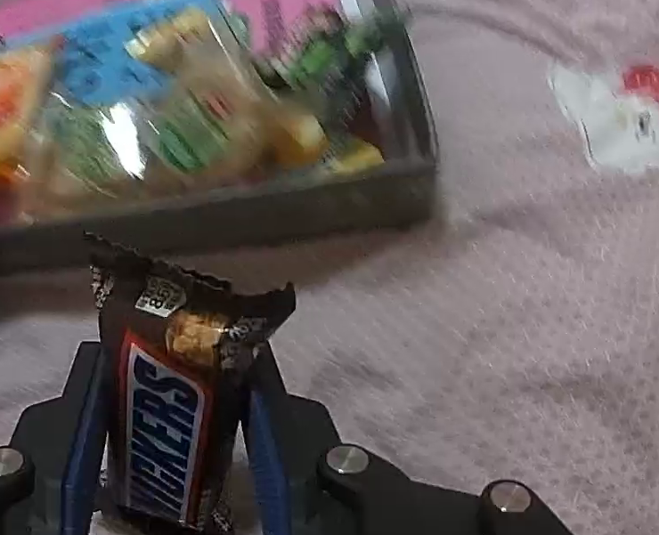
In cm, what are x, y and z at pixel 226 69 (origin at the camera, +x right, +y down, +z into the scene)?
(-2.9, -5.8, 15.1)

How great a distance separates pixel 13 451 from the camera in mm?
70

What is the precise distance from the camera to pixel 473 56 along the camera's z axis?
0.216m

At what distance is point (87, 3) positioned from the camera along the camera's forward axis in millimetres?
273

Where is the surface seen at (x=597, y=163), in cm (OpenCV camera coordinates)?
(9.9, -3.4, 17.9)

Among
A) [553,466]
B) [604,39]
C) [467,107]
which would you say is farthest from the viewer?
[604,39]

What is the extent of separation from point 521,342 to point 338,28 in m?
0.118

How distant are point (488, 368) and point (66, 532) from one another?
0.116 m

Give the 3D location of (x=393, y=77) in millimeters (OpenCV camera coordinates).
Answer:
(27, -70, 198)

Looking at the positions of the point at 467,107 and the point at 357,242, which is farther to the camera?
the point at 467,107

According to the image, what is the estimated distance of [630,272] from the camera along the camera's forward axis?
6.03 inches

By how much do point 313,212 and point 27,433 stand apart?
108 mm

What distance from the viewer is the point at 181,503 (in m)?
0.109

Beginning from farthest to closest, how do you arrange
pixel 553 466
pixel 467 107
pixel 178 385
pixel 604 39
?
pixel 604 39 > pixel 467 107 > pixel 553 466 > pixel 178 385

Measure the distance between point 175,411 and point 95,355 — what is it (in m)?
0.020

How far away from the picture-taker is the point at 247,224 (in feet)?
0.548

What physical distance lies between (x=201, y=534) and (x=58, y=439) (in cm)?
7.0

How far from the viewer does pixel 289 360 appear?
159 mm

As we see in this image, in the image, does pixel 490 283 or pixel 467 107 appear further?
pixel 467 107

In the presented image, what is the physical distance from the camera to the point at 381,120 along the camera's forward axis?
0.193 metres

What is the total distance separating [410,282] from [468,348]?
0.028 metres

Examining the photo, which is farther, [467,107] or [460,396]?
[467,107]

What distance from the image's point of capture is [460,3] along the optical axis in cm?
23.1
